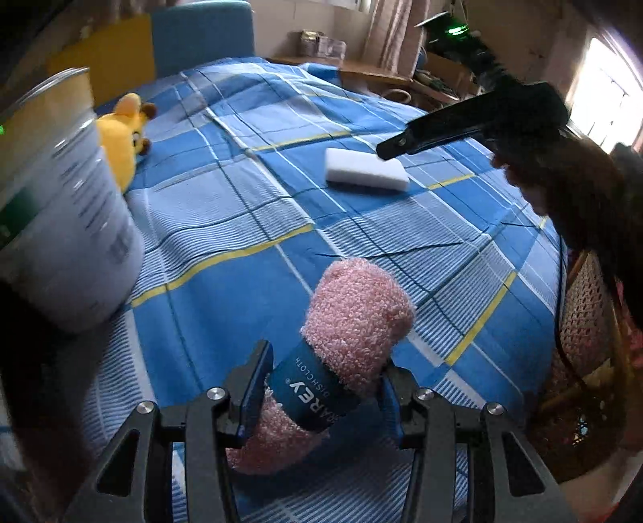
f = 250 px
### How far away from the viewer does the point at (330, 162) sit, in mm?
250 millimeters

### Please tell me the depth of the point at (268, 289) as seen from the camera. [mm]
170 millimeters

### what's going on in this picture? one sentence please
a black gripper is at a rolled pink cloth with a dark teal band over a blue plaid cover, with a white block, a yellow toy, a tub and a second gripper device around it.

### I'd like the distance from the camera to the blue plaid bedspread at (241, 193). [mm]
228 millimeters

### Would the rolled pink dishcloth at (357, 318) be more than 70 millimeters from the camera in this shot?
Yep

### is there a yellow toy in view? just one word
yes

